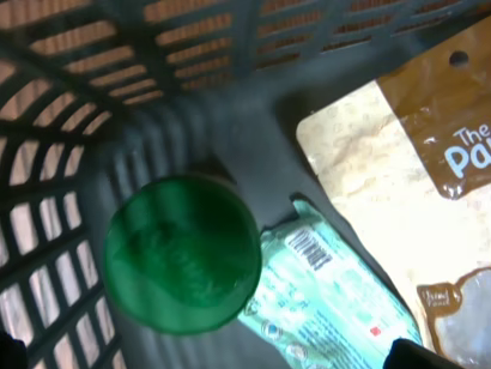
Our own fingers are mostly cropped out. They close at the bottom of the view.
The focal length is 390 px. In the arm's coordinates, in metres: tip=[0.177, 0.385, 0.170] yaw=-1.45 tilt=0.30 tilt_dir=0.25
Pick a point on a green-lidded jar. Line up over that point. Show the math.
Green-lidded jar: pixel (183, 258)
Where the gripper would land: (205, 272)
Offset right in the picture ≈ -0.008 m
Offset up in the picture ≈ 0.006 m
Picture right, in the arm's axes = (cos(yaw), sin(yaw)) = (cos(-1.45), sin(-1.45)) = (0.121, -0.993)
Picture up, in the arm's axes = (-sin(yaw), cos(yaw)) = (0.993, 0.121)
Move = offset right × picture right + offset up × picture up = -0.008 × (0.121, -0.993) + 0.006 × (0.993, 0.121) = (0.005, 0.009) m
Target = tip + move = (0.177, 0.385) + (0.005, 0.009) = (0.182, 0.394) m
Length of the move = √(0.005² + 0.009²) = 0.010 m
Lined up before the move (within 0.02 m)? 0.010 < 0.02, so yes
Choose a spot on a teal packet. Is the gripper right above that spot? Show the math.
Teal packet: pixel (325, 312)
Where the gripper would land: (205, 272)
Offset right in the picture ≈ 0.069 m
Offset up in the picture ≈ -0.043 m
Picture right, in the arm's axes = (cos(yaw), sin(yaw)) = (cos(-1.45), sin(-1.45)) = (0.121, -0.993)
Picture up, in the arm's axes = (-sin(yaw), cos(yaw)) = (0.993, 0.121)
Move = offset right × picture right + offset up × picture up = 0.069 × (0.121, -0.993) + (-0.043) × (0.993, 0.121) = (-0.034, -0.074) m
Target = tip + move = (0.177, 0.385) + (-0.034, -0.074) = (0.143, 0.311) m
Length of the move = √((-0.034)² + (-0.074)²) = 0.081 m
Lined up (within 0.02 m)? 0.081 ≥ 0.02, so no
